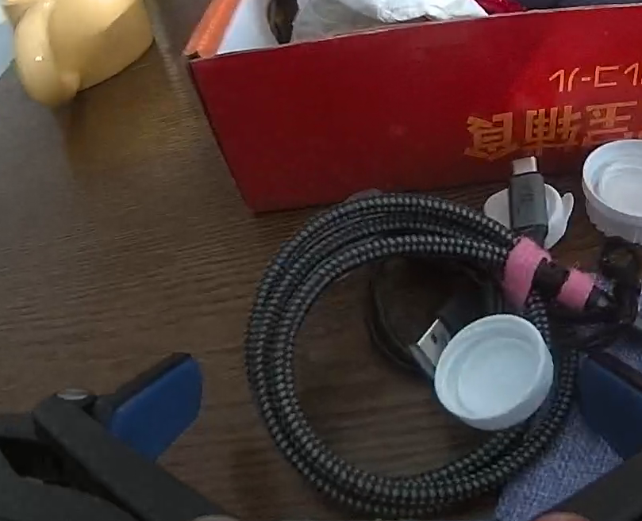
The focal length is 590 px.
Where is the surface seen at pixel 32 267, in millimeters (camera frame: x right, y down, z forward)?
(-134, 5, 251)

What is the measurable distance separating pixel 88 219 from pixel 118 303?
0.065m

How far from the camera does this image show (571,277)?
0.149 m

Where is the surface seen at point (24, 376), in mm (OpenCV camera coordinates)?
(-116, 46, 208)

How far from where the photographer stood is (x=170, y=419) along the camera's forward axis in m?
0.124

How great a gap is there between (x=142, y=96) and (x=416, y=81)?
0.707ft

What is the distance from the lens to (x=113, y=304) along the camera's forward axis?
0.223m

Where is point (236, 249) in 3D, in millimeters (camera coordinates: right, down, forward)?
(-33, -4, 227)

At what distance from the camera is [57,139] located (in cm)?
33.1

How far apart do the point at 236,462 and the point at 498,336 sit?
0.273 ft

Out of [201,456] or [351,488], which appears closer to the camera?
[351,488]

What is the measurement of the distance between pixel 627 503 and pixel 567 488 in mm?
74

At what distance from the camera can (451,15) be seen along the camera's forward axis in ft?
0.672

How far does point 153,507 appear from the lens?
68 mm

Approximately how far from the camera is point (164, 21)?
0.427 metres

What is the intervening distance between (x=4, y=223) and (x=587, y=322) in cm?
27.9

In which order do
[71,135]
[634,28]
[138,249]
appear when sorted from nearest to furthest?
[634,28] < [138,249] < [71,135]

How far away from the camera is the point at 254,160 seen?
0.211 metres

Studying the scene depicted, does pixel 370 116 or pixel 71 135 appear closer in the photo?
pixel 370 116

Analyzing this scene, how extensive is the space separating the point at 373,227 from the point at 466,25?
0.067m

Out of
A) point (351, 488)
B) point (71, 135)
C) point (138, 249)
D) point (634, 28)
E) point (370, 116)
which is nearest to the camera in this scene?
point (351, 488)

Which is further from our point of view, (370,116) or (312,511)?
(370,116)

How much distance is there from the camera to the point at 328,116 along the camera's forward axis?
19.4 centimetres
